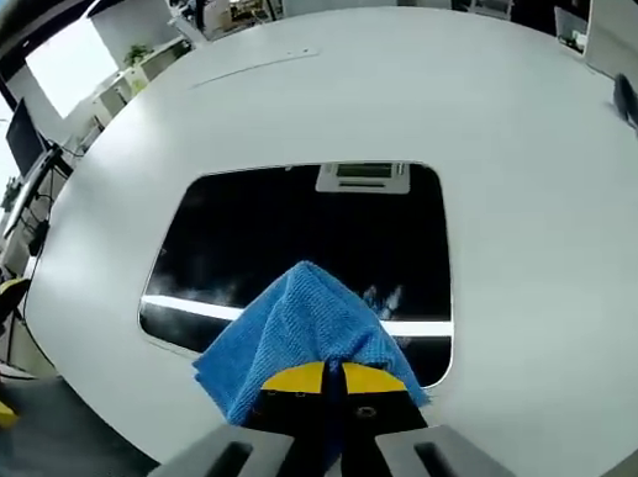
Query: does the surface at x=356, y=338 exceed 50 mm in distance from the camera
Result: Yes.
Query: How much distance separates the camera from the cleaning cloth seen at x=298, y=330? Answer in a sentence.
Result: Measured from the camera, the cleaning cloth seen at x=298, y=330 is 108 mm away.
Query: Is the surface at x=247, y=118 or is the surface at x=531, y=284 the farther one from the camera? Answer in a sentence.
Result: In this photo, of the surface at x=247, y=118 and the surface at x=531, y=284, the more distant one is the surface at x=247, y=118.
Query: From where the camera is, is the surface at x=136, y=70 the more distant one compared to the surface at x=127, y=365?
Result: Yes.
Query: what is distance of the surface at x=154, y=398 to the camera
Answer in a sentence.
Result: Along the camera's viewing axis, the surface at x=154, y=398 is 135 mm out.
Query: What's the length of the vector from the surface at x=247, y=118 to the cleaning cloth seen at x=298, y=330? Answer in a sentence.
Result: In the real scene, the surface at x=247, y=118 and the cleaning cloth seen at x=298, y=330 are separated by 272 mm, point to point.
